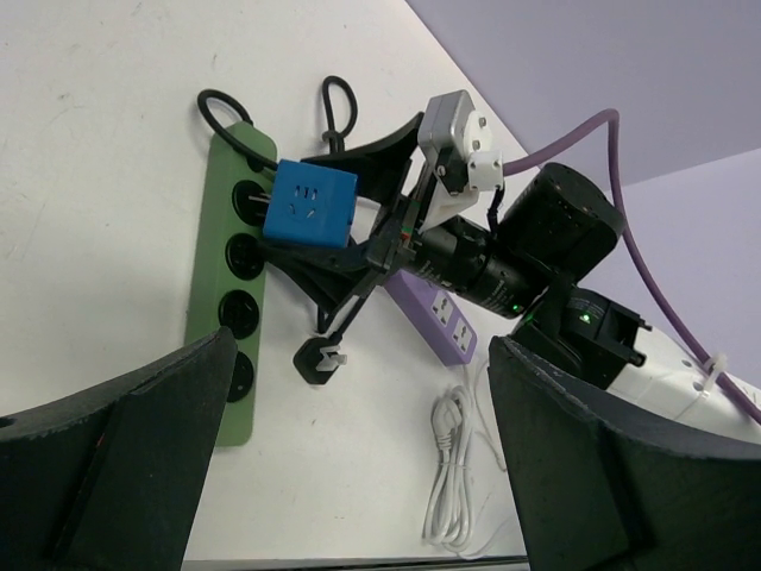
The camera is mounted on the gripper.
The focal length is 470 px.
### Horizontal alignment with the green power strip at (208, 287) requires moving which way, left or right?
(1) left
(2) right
1

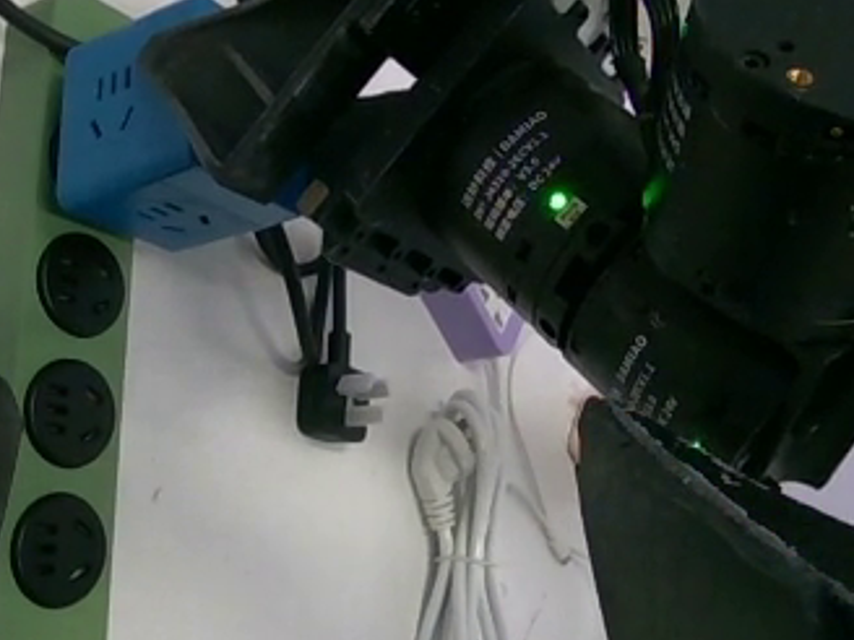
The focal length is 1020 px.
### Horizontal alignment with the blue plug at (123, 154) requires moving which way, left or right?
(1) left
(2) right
1

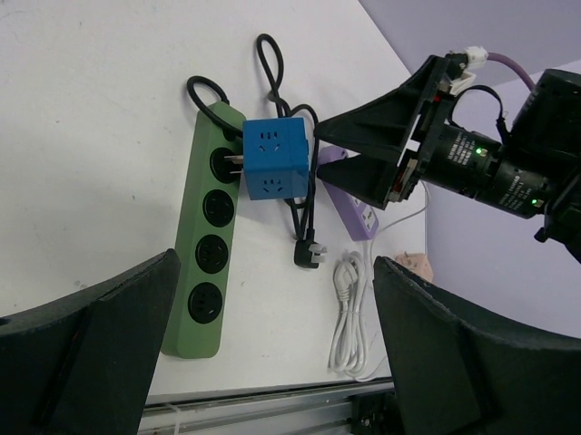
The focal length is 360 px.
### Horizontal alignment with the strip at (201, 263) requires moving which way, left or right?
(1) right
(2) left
2

